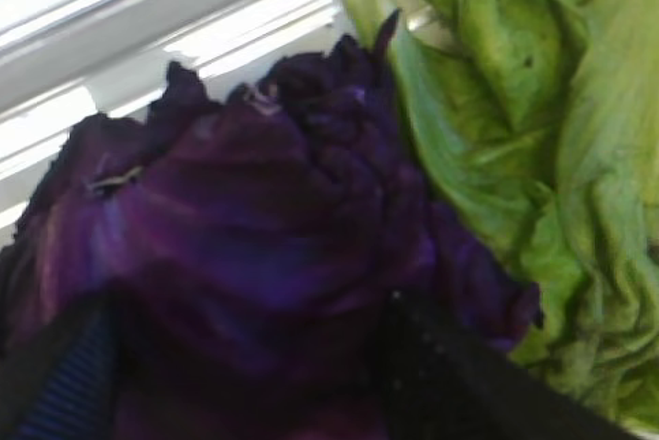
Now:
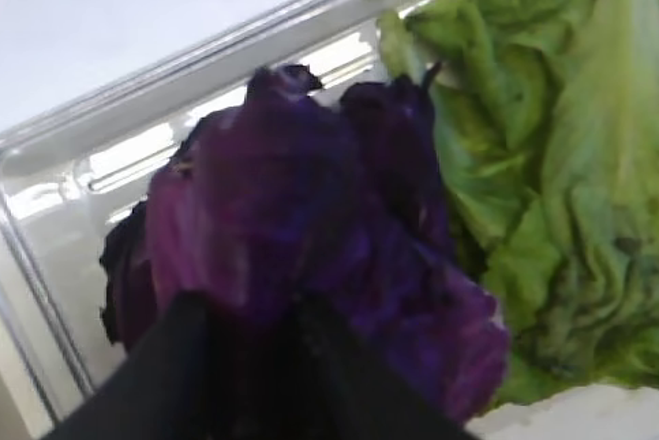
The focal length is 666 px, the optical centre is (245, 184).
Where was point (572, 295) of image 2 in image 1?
[597, 325]
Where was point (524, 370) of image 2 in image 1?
hidden
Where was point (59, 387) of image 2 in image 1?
out of view
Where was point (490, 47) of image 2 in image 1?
out of view
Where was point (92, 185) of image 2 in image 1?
out of view
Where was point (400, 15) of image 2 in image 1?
out of view
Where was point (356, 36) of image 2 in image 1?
out of view
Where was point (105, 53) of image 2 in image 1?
out of view
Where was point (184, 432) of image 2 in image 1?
on the gripper
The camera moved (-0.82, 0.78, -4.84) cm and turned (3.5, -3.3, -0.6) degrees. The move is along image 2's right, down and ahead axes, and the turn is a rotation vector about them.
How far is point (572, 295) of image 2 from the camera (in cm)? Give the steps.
In image 1: (597, 325)
Lens distortion: small
Without the rotation = (597, 325) rotated by (-3.5, 3.3, 0.6) degrees = (652, 378)
Disparity in y = 378 - 295 = 83 px
Pixels from centre = 378 - 184 = 194 px
Depth = (focal length * move down - pixels from centre * move ahead) / disparity = (666 * 0.78 - 194 * (-4.84)) / 83 = (519.48 - (-938.96)) / 83 = 1458.44 / 83 = 17.6 cm
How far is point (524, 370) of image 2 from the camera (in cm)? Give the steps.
In image 1: hidden, so can't triangulate
Depth by eye ~ 18.7 cm
